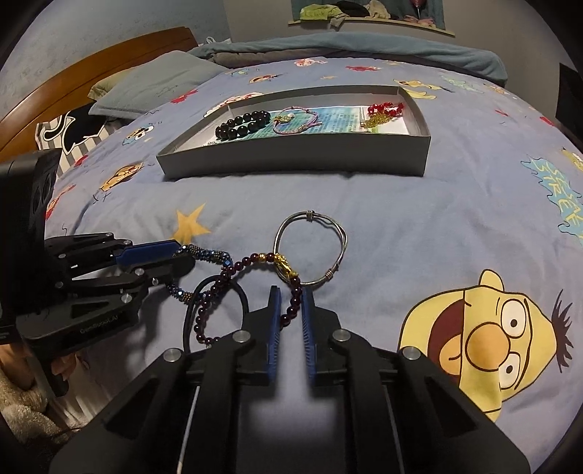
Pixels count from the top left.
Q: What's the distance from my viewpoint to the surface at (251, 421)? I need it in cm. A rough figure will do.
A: 8
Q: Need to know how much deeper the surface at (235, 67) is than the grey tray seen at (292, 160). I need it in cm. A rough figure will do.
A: 79
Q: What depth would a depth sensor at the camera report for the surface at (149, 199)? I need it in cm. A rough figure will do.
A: 22
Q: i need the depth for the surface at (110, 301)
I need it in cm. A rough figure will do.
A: 9
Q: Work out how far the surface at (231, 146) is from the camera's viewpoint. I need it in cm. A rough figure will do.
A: 19
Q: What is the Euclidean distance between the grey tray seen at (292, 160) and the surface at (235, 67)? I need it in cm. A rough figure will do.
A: 124
